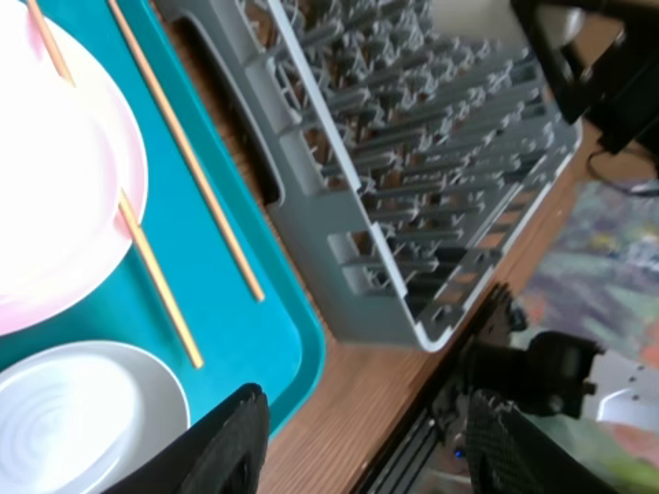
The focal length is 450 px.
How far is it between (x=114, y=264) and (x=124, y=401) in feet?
0.299

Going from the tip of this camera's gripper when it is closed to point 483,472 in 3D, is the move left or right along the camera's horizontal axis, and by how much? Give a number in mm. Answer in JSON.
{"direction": "right", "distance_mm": 21}

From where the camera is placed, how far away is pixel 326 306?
0.412 meters

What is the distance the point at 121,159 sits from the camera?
293mm

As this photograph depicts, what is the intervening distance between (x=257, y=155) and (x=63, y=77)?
14.7 cm

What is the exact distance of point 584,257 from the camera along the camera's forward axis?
3.062ft

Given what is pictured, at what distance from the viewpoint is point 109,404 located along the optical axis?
0.295m

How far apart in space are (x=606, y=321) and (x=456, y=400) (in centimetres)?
65.4

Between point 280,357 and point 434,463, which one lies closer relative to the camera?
point 280,357

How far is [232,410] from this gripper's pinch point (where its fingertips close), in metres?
0.029

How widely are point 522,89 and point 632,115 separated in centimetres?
43.4

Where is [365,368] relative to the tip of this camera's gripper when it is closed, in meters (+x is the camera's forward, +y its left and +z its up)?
(0.359, -0.030, -0.090)

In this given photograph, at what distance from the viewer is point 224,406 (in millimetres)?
82

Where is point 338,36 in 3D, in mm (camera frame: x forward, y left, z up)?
(416, -9, 197)

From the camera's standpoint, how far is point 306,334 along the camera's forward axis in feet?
1.313

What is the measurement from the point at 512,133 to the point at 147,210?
512 millimetres

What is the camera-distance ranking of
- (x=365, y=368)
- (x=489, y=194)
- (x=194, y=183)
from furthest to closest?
1. (x=489, y=194)
2. (x=365, y=368)
3. (x=194, y=183)

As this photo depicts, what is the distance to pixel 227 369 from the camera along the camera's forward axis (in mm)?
355

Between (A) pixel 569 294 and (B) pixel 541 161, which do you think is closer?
(B) pixel 541 161

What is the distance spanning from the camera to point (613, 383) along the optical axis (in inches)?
16.52

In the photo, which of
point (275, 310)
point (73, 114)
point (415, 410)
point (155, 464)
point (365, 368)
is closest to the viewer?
point (155, 464)

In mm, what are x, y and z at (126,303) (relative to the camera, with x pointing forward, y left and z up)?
(309, 134, -38)

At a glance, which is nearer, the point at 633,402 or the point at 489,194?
the point at 633,402

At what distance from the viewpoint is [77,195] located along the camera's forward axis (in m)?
0.279

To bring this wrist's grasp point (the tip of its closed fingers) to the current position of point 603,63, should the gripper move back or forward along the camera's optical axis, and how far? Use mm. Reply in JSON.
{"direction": "forward", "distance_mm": 121}

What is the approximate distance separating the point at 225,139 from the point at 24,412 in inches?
8.76

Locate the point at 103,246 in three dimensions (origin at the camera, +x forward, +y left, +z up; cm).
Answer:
(28.3, 13.6, 0.0)
